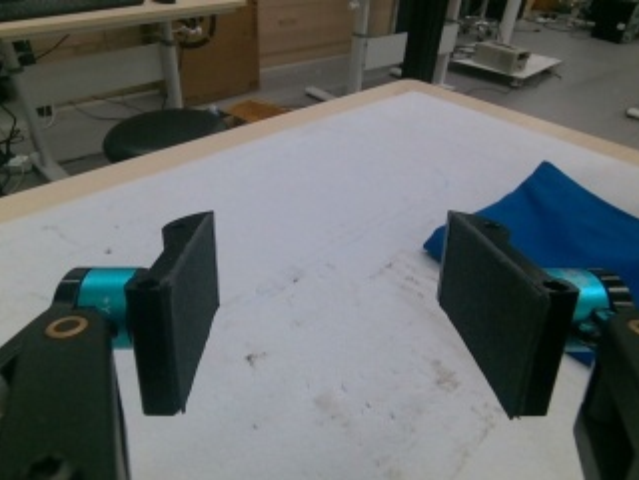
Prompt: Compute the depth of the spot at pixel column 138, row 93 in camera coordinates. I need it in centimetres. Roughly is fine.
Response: approx. 233 cm

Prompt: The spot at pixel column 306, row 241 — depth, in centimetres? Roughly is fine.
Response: approx. 36 cm

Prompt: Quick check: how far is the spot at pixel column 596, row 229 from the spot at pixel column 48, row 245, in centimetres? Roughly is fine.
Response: approx. 46 cm

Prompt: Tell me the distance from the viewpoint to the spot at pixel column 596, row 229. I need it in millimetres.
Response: approx. 385 mm

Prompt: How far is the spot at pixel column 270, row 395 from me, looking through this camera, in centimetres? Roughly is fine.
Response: approx. 25 cm

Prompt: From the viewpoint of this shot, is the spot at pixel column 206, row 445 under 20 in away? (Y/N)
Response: Y

